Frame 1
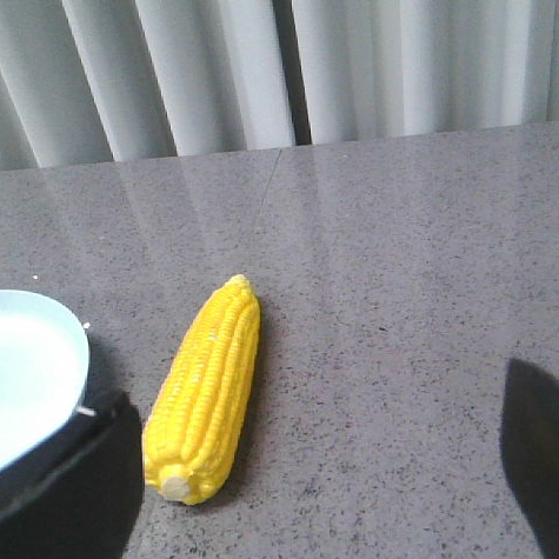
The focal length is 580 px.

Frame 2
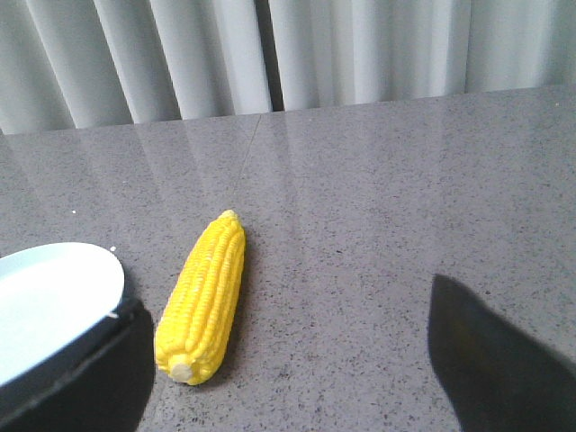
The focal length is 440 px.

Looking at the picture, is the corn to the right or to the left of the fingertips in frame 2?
left
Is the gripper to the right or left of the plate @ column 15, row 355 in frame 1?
right
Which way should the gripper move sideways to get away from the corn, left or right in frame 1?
right
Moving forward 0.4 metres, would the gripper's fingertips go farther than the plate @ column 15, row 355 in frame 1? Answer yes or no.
yes
